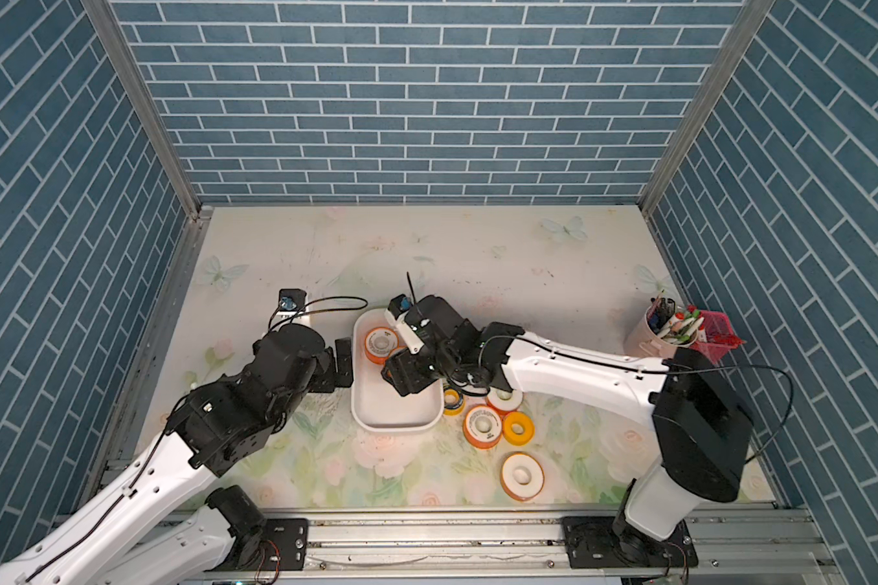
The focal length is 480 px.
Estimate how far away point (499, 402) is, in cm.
88.6
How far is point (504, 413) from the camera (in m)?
0.874
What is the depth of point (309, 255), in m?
1.133
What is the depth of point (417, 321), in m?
0.661
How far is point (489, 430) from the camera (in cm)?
85.7
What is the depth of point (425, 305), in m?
0.681
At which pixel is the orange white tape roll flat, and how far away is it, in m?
(482, 425), 0.871 m
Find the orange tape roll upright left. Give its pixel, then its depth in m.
(377, 351), 0.941 m
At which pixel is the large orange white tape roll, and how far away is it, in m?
(502, 400), 0.889 m
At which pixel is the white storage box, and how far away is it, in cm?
(377, 405), 89.8 cm
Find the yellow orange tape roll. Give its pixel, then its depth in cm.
(518, 430), 87.1 cm
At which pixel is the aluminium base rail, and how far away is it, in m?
(350, 545), 0.768 m
